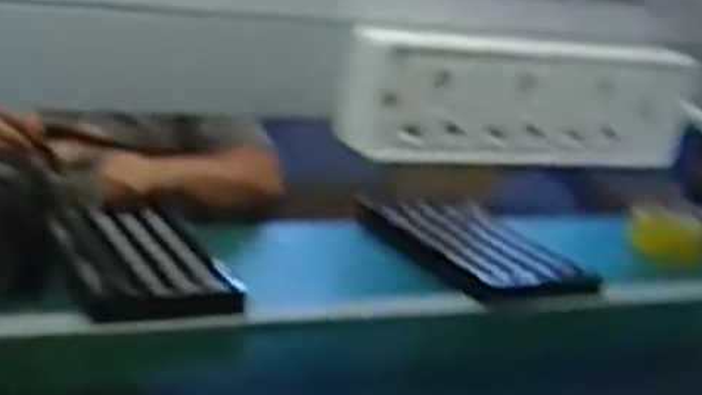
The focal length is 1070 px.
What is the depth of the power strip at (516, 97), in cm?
46.7
